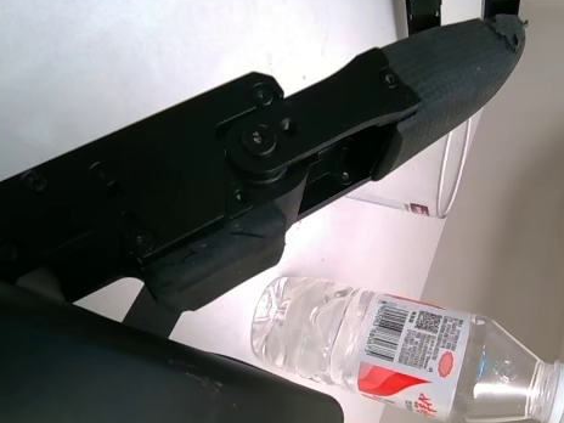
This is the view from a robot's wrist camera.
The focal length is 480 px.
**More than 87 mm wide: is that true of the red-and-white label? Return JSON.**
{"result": false}

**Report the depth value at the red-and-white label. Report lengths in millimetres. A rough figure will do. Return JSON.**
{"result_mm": 229}

